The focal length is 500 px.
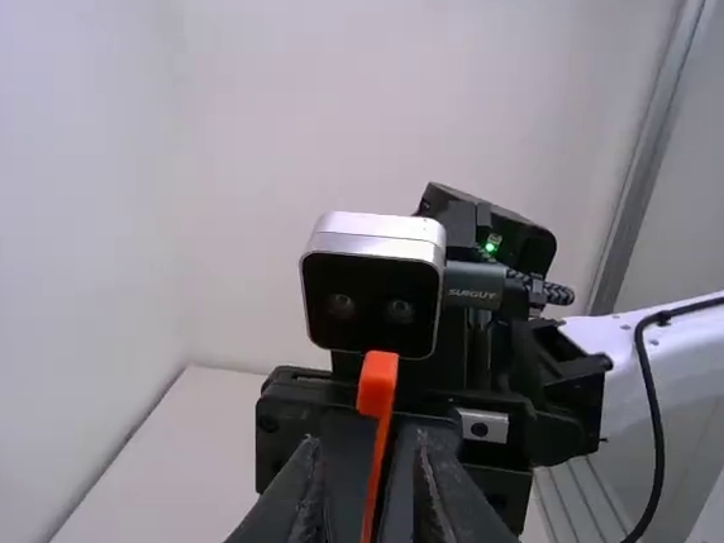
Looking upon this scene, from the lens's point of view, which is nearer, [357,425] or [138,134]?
[357,425]

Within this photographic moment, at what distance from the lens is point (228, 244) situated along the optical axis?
957 mm

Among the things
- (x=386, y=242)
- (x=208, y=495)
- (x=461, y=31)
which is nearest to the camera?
(x=386, y=242)

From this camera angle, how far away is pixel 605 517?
2.400 feet

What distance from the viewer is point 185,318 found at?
1017 mm

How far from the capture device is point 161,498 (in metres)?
0.706

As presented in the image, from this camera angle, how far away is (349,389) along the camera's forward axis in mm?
184

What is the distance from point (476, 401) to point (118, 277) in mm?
693

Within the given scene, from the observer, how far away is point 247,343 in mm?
1026

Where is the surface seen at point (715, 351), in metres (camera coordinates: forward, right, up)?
(0.299, 0.219, -0.049)

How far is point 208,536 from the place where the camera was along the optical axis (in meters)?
0.656

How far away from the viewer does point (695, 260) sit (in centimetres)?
87.6

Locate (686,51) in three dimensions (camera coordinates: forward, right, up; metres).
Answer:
(0.767, 0.510, 0.346)

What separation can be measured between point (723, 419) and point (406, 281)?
3.657ft

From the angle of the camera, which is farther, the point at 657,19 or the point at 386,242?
the point at 657,19

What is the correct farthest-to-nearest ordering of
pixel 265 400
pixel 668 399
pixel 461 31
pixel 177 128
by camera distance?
pixel 177 128 > pixel 461 31 > pixel 668 399 > pixel 265 400

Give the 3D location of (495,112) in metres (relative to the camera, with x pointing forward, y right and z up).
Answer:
(0.833, 0.225, 0.269)

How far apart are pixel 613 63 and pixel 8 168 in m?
0.853

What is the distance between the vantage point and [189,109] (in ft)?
2.876

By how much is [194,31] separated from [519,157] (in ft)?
1.939

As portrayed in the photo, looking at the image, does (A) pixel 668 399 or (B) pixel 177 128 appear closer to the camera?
(A) pixel 668 399

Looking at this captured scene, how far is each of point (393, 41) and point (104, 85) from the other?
0.441 m

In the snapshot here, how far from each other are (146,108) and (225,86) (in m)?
0.150
